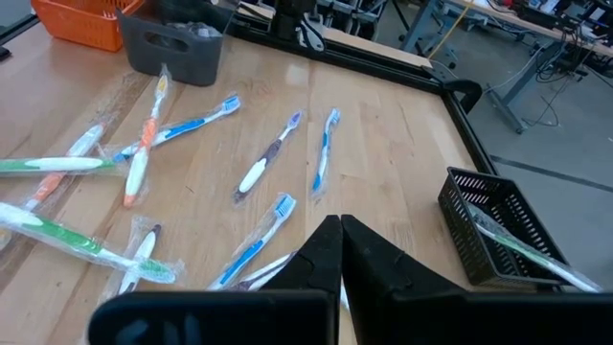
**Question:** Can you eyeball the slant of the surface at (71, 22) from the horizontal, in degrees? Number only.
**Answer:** 83

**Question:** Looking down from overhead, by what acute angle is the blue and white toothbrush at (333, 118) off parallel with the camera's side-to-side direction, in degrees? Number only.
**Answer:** 77

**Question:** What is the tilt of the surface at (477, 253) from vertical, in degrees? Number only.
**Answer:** 12

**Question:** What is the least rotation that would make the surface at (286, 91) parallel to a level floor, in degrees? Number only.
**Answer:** 0

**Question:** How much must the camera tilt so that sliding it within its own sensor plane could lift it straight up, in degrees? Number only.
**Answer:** 44

